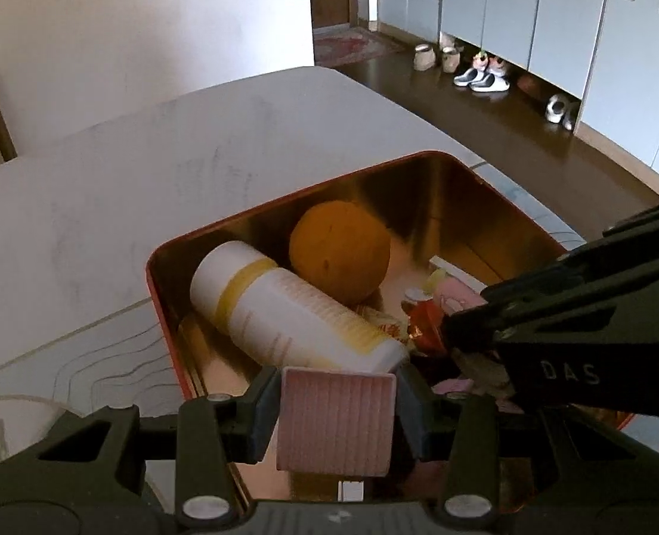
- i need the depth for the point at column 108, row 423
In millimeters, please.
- 84 millimeters
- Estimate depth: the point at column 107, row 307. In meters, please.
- 0.266 meters
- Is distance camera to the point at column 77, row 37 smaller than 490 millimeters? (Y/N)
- N
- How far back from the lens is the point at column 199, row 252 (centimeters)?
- 22.2 centimeters
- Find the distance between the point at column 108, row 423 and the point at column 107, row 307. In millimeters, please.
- 206 millimeters
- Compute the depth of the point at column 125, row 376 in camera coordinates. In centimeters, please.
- 23.1 centimeters
